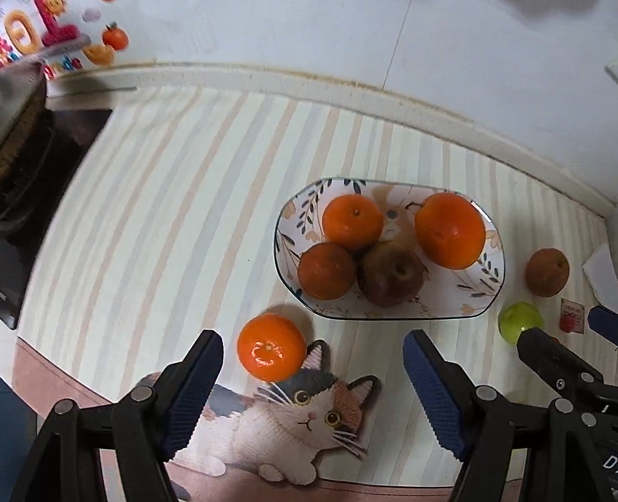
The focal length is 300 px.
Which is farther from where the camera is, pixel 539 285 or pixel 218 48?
pixel 218 48

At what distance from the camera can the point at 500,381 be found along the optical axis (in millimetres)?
285

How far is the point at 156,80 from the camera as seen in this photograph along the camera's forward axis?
15.74 inches

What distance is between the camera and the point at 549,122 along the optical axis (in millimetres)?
297

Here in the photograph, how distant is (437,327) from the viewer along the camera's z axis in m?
0.306

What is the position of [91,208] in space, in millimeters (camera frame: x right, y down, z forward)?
(-306, -61, 332)

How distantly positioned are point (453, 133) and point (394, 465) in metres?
0.452

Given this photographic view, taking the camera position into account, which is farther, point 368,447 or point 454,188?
point 454,188

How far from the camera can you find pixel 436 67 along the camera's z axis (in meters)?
0.302

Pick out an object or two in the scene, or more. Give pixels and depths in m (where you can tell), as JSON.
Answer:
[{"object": "loose mandarin", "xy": [271, 353], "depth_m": 0.245}, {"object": "floral plate", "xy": [495, 264], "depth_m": 0.312}, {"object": "black stove", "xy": [16, 245]}, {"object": "dark apple", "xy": [392, 273], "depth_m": 0.259}, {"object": "brown apple", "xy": [547, 272], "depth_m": 0.288}]

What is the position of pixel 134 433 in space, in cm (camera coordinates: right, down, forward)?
(-4.5, 4.6, 5.5)

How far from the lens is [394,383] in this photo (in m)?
0.284

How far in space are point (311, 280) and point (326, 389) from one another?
0.117m

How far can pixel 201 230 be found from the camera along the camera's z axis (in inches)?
13.01

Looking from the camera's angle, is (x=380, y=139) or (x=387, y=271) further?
(x=380, y=139)

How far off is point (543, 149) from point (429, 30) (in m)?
0.274

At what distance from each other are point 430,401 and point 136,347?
0.311m

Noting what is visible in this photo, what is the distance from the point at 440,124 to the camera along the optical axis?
38.0 centimetres
